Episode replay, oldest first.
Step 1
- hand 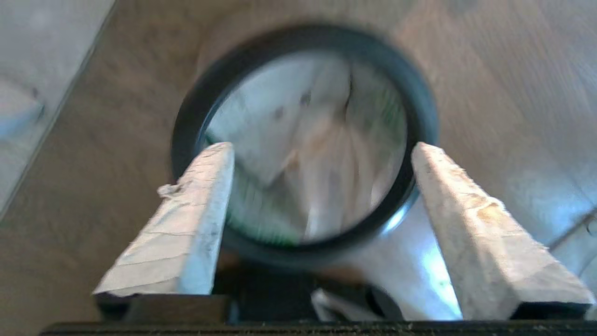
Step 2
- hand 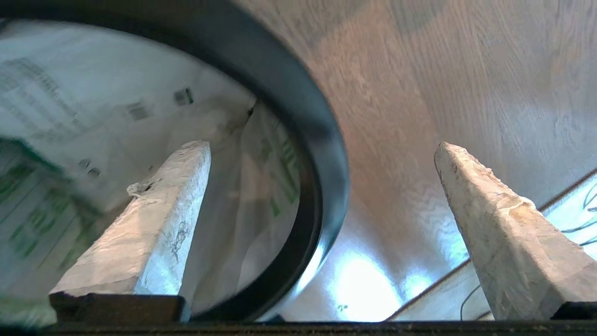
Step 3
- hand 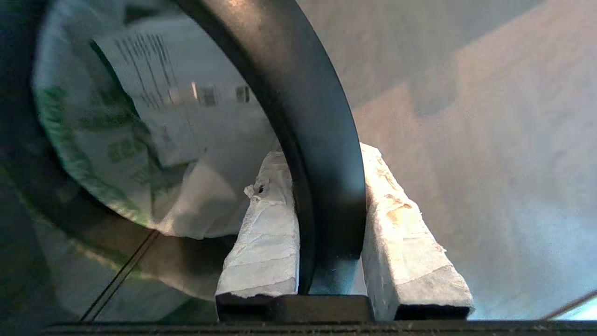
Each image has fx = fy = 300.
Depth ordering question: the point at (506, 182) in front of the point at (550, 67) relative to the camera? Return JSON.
{"result": false}
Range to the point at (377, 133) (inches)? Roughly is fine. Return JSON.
{"result_in": 23}
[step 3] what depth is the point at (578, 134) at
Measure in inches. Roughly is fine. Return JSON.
{"result_in": 26}
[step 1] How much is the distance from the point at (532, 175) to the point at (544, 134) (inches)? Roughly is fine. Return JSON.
{"result_in": 5}
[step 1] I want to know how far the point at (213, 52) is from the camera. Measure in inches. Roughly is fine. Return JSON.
{"result_in": 19}
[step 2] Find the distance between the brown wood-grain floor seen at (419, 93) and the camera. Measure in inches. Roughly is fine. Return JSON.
{"result_in": 22}
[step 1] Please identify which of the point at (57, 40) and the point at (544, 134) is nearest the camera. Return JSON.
{"result": "point at (57, 40)"}
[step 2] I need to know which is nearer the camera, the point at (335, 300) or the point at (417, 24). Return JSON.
{"result": "point at (417, 24)"}
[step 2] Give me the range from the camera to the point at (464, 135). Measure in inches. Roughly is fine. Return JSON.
{"result_in": 26}
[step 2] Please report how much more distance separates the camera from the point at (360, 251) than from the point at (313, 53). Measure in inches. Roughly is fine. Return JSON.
{"result_in": 12}
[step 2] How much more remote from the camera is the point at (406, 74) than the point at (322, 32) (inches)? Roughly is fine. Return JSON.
{"result_in": 4}
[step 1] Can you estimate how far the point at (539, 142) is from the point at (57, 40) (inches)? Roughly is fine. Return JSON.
{"result_in": 40}
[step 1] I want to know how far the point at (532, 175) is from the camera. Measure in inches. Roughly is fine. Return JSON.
{"result_in": 31}
